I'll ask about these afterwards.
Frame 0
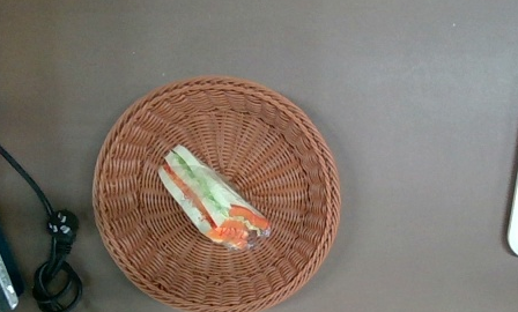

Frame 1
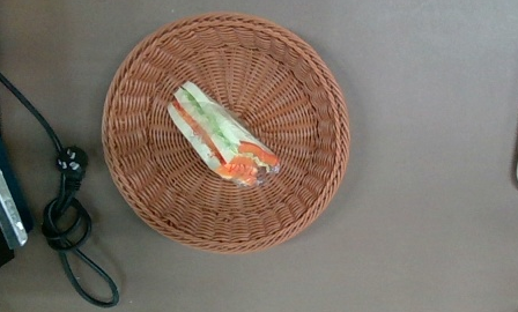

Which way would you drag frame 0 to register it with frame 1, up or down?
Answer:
Up
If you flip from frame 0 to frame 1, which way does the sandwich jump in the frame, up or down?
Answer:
Up
